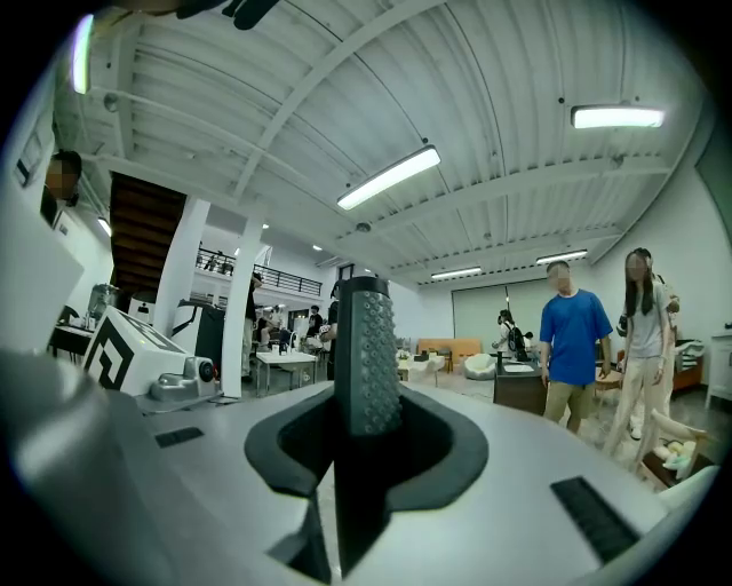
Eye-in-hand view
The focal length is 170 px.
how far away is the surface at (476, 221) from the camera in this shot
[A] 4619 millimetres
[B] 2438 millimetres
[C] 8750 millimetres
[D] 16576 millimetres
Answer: [B] 2438 millimetres
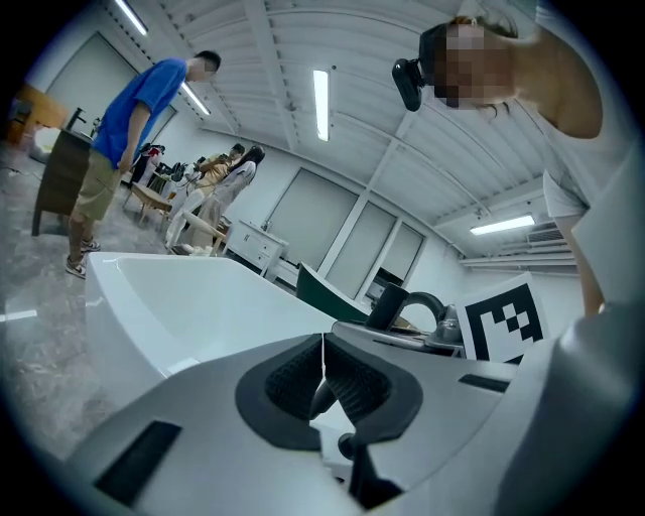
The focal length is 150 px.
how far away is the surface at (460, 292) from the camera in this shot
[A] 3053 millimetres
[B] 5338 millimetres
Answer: [A] 3053 millimetres
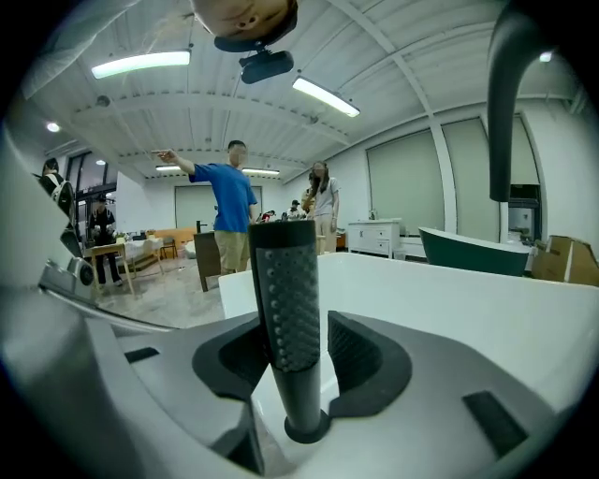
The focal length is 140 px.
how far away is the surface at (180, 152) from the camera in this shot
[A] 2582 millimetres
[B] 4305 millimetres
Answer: [A] 2582 millimetres
